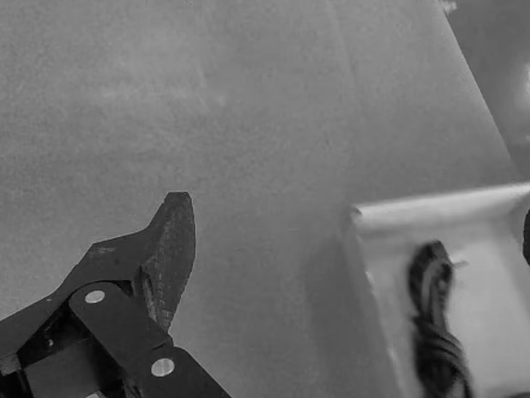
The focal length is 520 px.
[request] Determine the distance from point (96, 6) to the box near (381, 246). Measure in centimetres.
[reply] 40.3 centimetres
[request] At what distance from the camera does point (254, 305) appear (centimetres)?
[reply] 42.2 centimetres
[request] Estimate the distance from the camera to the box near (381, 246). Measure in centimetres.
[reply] 45.6 centimetres
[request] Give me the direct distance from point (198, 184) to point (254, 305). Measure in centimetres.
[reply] 12.4 centimetres
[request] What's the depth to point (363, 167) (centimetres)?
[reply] 50.6 centimetres
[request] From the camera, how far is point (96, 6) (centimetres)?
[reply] 58.4 centimetres
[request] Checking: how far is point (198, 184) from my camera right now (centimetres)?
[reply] 47.9 centimetres
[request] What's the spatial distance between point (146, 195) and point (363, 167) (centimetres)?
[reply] 20.5 centimetres
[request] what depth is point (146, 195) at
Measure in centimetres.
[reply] 46.8 centimetres
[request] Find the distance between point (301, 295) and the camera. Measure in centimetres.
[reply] 43.1 centimetres
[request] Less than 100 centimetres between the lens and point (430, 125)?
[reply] yes
